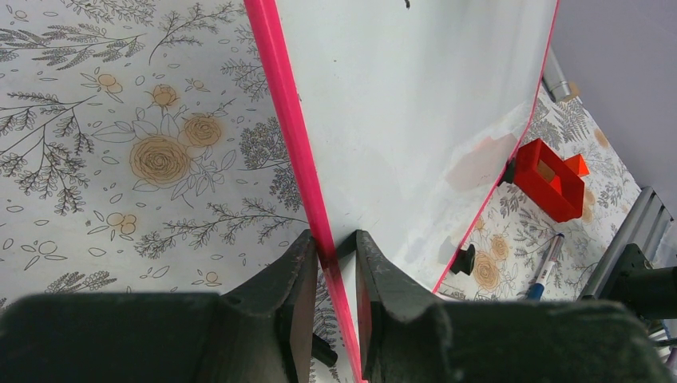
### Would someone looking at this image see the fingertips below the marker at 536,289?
No.

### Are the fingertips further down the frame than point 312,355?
No.

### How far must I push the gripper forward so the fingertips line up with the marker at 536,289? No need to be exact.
8 cm.

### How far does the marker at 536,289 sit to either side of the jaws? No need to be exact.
Right 22 cm.

